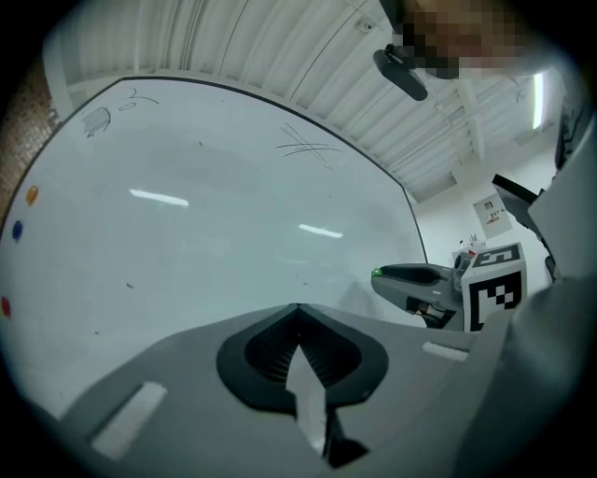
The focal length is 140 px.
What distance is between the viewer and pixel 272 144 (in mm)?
234

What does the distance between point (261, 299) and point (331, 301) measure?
0.328 ft

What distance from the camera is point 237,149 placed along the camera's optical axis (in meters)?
0.192

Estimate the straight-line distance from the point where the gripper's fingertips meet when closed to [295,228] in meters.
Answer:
0.113

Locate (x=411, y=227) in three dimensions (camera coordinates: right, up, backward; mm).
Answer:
(448, 47, -475)

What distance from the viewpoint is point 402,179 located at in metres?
2.363

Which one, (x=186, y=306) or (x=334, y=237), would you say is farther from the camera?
(x=334, y=237)

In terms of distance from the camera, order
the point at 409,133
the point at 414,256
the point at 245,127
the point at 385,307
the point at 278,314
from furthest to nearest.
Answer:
the point at 409,133, the point at 414,256, the point at 385,307, the point at 245,127, the point at 278,314

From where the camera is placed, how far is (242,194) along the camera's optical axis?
174 mm

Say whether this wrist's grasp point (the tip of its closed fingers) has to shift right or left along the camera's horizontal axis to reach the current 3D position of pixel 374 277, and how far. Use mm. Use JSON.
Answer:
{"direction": "right", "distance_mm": 105}

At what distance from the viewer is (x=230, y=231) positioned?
15.3 centimetres

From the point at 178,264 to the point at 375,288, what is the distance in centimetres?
25.2

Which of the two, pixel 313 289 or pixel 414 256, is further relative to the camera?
pixel 414 256

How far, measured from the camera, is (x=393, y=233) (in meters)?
0.354

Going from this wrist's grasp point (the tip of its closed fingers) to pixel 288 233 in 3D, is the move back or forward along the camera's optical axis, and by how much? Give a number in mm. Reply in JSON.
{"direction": "forward", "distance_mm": 80}

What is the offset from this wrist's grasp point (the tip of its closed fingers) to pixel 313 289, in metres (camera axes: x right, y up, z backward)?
(0.011, -0.015, -0.071)

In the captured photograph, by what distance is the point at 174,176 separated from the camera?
13.4 cm

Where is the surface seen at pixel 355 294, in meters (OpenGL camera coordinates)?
(0.093, -0.092, -0.215)

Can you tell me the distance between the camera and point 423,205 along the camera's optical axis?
103.47 inches

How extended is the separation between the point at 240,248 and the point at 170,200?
10.3cm

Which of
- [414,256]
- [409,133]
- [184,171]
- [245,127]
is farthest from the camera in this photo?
[409,133]

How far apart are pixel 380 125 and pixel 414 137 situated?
0.651 meters

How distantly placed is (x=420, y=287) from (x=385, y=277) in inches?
1.97

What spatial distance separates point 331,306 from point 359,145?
227.9 centimetres

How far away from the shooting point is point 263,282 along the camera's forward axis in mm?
154

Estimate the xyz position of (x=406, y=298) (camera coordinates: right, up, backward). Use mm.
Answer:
(133, -74, -143)

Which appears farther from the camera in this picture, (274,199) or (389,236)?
(389,236)
